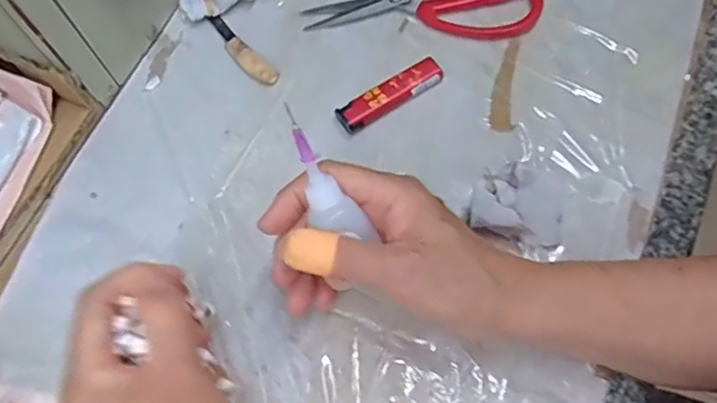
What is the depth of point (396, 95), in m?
0.401
